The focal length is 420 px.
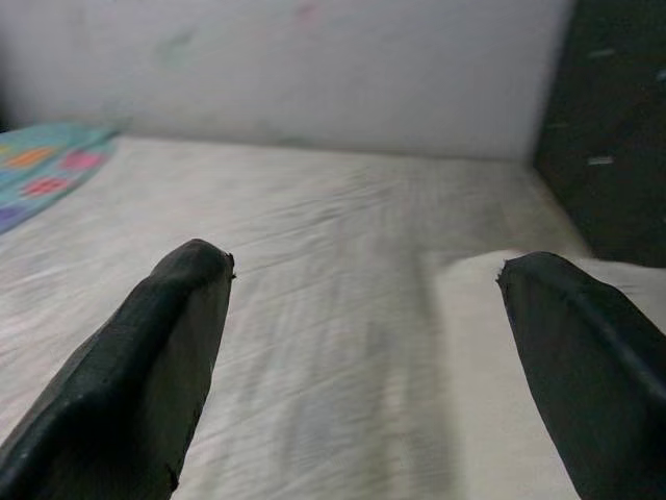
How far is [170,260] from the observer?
0.270 ft

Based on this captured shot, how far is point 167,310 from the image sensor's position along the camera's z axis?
6.7 centimetres

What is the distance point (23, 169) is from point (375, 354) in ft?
3.48

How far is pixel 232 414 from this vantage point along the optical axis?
505mm

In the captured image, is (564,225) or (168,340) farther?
(564,225)

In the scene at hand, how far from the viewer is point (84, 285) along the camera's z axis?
706mm

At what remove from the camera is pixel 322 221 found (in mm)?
910

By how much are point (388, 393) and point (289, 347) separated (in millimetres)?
152

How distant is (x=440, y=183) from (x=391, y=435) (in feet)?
2.40

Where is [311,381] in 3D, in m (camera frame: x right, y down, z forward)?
(-0.030, 0.177, 0.550)

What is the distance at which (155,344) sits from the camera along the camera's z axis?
0.06 metres

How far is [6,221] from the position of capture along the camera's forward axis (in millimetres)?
878

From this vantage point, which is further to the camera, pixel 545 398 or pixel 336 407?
pixel 336 407

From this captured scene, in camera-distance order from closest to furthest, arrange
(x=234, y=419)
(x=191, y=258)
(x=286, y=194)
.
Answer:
(x=191, y=258)
(x=234, y=419)
(x=286, y=194)

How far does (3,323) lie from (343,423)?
527 mm

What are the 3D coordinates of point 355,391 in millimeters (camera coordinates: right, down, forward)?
(27, 187, 542)

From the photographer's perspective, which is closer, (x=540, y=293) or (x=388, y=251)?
(x=540, y=293)

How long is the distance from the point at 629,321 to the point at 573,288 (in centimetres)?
1.2

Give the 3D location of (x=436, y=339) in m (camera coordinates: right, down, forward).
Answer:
(0.152, 0.139, 0.627)

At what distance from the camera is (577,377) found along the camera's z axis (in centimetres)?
7.2

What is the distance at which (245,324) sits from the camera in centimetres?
63.5

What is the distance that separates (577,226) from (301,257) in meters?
0.56

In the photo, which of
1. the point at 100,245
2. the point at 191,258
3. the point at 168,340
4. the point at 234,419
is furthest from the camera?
the point at 100,245
